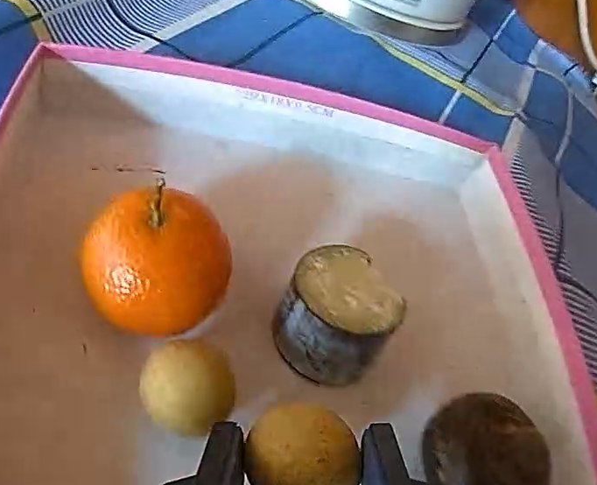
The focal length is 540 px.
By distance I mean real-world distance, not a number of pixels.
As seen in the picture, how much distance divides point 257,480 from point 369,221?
0.388 ft

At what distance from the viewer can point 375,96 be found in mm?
267

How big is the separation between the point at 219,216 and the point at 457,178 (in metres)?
0.107

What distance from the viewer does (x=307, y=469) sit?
4.17 inches

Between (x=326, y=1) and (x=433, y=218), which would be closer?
(x=433, y=218)

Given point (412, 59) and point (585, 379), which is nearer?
point (585, 379)

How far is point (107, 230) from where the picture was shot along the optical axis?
12.3cm

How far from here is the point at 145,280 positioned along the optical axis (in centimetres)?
12.3

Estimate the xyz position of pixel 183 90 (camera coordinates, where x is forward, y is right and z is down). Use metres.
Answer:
(0.186, -0.041, -0.055)

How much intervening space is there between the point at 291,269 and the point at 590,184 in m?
0.234

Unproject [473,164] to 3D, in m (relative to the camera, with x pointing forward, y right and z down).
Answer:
(0.219, 0.074, -0.034)

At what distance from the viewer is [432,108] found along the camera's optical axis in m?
0.280

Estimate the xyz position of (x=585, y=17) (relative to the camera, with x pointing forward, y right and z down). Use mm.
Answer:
(354, 222, -182)

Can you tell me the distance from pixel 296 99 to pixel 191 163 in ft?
0.148

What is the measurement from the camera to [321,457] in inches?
4.23

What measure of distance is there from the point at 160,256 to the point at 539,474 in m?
0.121

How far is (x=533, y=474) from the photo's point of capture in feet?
0.438

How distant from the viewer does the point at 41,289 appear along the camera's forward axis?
0.140 m

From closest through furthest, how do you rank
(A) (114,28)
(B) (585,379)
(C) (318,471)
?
(C) (318,471) → (B) (585,379) → (A) (114,28)

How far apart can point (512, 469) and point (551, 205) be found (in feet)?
0.499

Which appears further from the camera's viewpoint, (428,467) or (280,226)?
(280,226)

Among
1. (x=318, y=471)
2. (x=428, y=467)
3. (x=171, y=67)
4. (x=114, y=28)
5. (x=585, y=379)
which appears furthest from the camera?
(x=114, y=28)

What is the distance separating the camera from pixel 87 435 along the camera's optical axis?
0.121m
